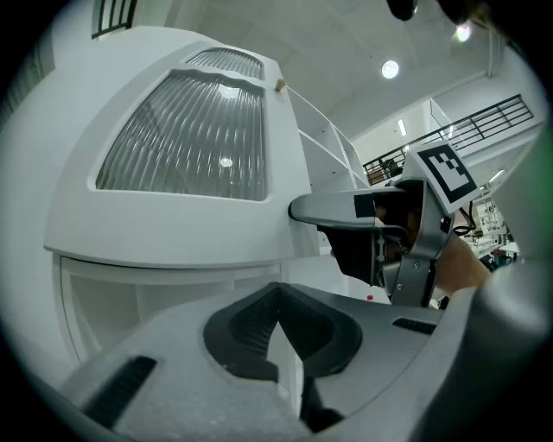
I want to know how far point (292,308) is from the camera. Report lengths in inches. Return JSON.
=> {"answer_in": 3.3}
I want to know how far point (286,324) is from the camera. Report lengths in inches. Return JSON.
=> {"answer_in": 3.6}
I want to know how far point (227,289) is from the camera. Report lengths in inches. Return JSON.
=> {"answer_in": 12.5}
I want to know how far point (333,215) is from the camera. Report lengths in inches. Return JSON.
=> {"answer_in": 4.3}
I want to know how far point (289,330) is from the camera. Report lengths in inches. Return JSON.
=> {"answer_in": 3.4}
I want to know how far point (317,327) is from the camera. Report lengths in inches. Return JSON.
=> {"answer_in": 2.4}
